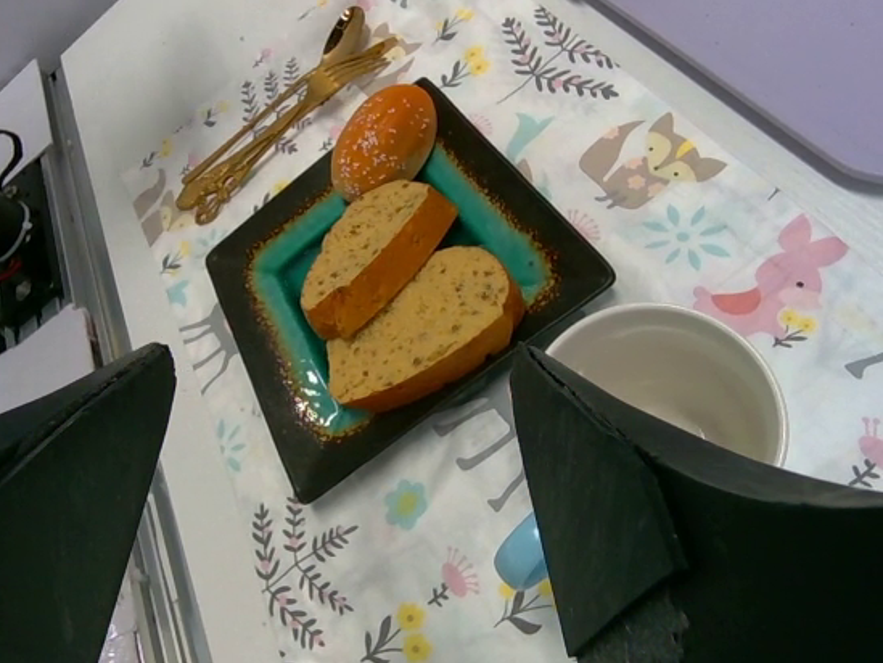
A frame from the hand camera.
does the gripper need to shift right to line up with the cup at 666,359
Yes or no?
Yes
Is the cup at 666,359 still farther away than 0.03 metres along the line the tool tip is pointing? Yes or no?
Yes
